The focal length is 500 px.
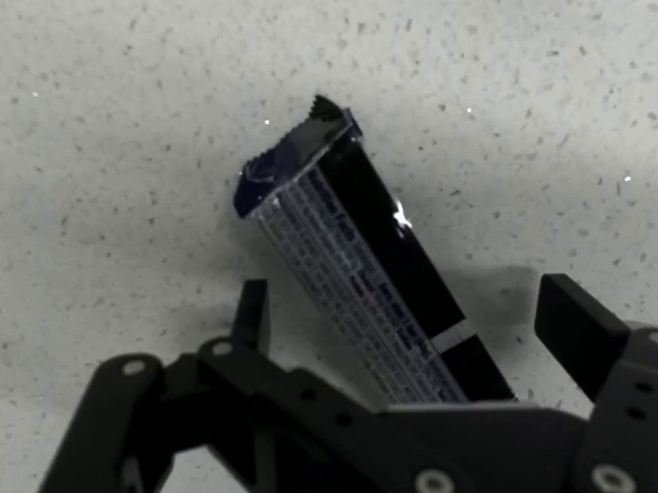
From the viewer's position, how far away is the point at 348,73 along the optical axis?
0.148 metres

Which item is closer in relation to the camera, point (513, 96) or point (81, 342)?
point (513, 96)

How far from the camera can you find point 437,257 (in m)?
0.167

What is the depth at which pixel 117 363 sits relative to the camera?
107 mm

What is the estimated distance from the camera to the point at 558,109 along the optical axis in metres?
0.150

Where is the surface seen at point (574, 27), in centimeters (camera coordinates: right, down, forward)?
(6.9, -6.1, 14.3)

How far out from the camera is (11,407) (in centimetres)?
19.3

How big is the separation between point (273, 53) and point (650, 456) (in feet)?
0.427

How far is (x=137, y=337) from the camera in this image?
18.1 cm

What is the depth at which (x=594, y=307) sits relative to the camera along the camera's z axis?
0.440 feet

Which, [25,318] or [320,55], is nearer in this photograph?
[320,55]

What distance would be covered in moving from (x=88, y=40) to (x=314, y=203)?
8.5cm

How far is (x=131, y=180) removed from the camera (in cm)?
16.1

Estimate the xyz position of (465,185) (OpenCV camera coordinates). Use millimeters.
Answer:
(43, -19, 158)

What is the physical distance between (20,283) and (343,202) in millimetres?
121

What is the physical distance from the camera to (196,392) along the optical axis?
10.5 centimetres

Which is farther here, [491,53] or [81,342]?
[81,342]

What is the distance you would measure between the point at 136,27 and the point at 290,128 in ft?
0.178

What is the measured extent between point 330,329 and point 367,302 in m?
0.030

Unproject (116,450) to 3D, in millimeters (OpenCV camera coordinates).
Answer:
(-35, 34, 82)

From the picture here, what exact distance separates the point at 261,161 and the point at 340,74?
3.5 centimetres
